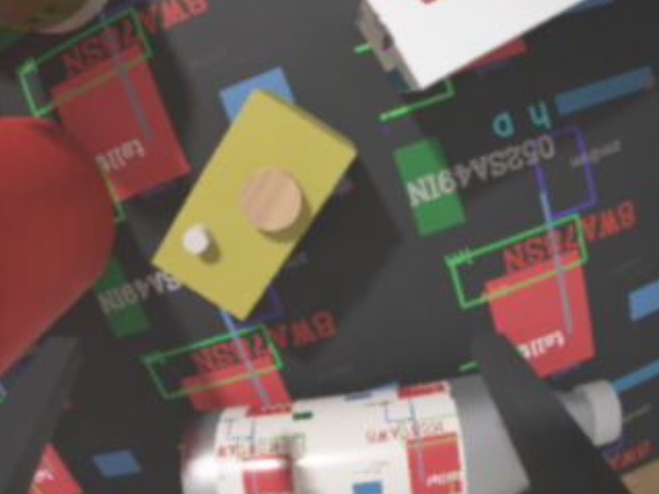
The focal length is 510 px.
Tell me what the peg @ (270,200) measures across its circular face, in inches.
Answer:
0.8
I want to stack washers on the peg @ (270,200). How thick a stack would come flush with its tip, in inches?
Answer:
0.3
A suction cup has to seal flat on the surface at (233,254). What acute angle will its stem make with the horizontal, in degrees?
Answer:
90
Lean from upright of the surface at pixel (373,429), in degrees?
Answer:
26
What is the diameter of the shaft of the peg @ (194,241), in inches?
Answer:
0.3
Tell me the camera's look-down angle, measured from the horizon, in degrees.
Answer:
74
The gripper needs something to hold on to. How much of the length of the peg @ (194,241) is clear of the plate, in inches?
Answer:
0.3
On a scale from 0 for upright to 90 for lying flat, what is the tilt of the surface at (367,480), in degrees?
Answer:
67
